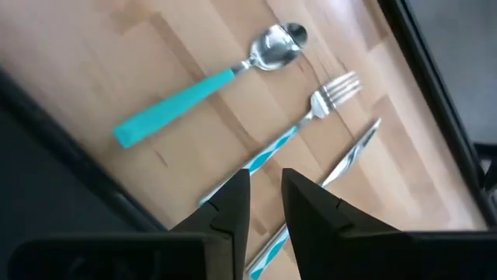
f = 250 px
need width of the plain teal handle at (149,120)
1.6 centimetres
How long is the plain teal handle at (149,120) please?
1) 11.0 centimetres
2) 80.6 centimetres
3) 41.5 centimetres
4) 21.4 centimetres
1)
camera to the blue-and-white handle at (256,162) distance pls
1) 43.0 centimetres
2) 24.2 centimetres
3) 13.6 centimetres
2)
